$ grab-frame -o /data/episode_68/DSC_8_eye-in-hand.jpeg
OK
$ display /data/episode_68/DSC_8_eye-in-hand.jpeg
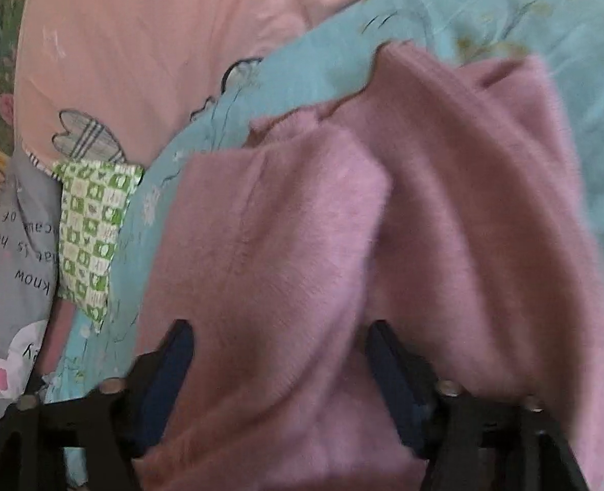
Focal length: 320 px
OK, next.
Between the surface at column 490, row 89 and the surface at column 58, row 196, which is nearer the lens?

The surface at column 490, row 89

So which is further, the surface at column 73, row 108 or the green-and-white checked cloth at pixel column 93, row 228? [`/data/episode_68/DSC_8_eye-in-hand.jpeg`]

The green-and-white checked cloth at pixel column 93, row 228

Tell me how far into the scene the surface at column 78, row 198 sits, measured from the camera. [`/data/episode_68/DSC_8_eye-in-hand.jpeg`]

52.8 centimetres

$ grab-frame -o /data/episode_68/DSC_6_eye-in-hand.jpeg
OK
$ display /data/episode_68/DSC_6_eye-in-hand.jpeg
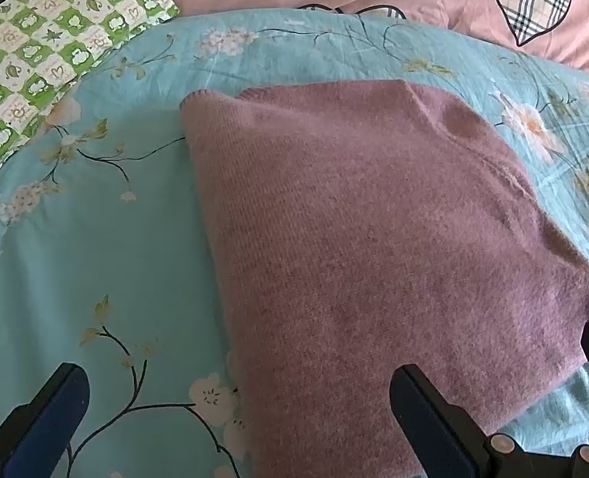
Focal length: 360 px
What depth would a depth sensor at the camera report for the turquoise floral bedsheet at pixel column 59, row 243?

22.6 centimetres

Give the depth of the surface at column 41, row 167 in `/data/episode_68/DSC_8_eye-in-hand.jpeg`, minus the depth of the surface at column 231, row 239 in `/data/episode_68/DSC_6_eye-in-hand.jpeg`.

35.5 centimetres

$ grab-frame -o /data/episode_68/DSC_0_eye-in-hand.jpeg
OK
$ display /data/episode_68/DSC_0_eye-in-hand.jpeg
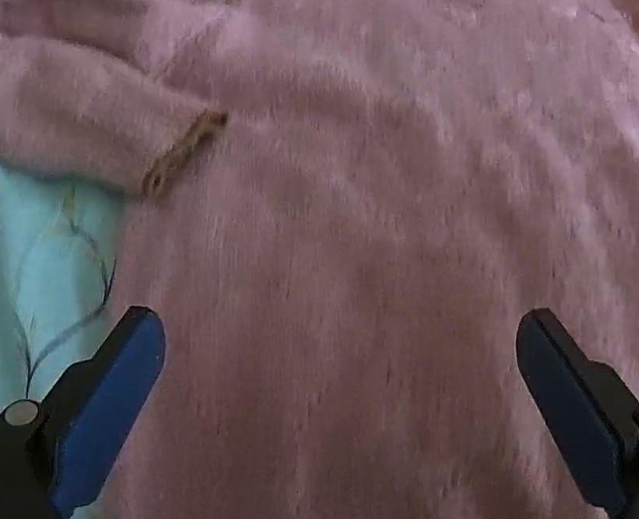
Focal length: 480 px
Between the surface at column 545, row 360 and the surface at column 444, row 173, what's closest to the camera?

The surface at column 545, row 360

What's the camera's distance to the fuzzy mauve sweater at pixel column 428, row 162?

21.3 centimetres

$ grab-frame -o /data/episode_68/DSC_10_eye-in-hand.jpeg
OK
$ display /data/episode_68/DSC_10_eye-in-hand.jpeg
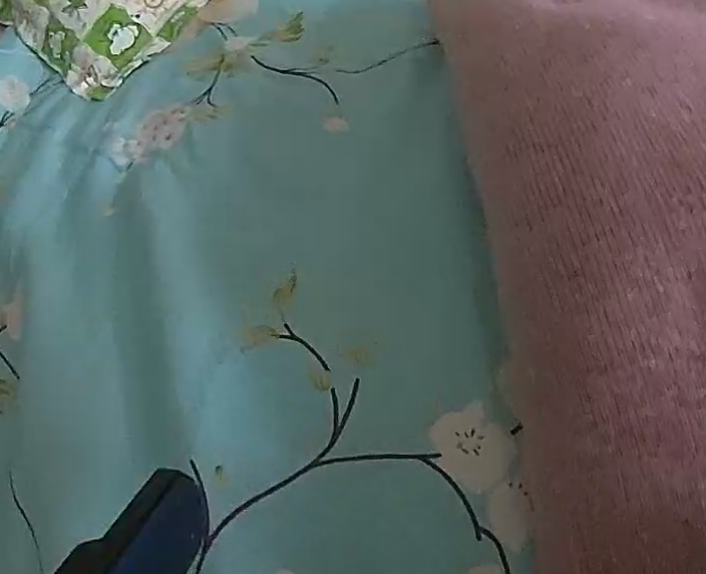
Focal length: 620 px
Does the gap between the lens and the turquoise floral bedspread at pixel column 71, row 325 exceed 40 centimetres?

No

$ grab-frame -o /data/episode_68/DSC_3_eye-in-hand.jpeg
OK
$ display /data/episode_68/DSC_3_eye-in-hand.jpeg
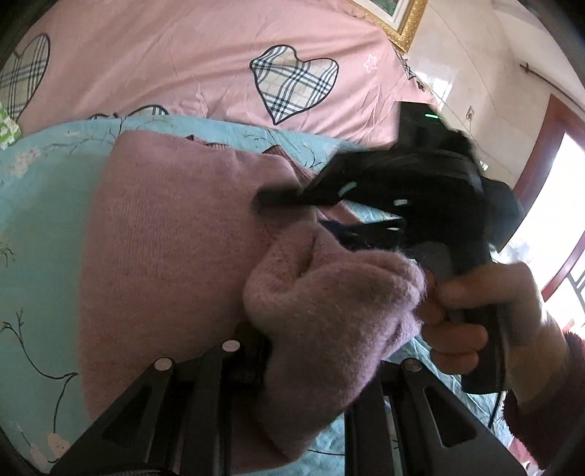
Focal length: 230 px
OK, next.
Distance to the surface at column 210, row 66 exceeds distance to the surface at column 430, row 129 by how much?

15.8 centimetres

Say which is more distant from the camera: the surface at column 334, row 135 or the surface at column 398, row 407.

The surface at column 334, row 135

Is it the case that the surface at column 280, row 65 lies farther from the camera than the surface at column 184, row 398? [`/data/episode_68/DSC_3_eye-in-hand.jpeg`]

Yes

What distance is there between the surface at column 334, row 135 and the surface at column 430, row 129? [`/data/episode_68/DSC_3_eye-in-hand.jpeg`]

41.7 centimetres

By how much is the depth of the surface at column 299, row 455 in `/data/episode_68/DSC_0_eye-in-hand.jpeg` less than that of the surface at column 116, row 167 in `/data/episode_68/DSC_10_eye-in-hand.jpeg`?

16.0 centimetres

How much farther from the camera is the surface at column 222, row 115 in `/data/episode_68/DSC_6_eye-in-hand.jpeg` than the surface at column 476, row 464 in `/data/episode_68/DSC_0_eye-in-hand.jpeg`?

10.3 centimetres

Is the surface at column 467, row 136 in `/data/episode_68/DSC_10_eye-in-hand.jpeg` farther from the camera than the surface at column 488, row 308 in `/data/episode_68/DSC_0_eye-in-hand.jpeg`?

Yes

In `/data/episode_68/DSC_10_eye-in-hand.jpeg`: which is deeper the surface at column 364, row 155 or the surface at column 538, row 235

The surface at column 364, row 155

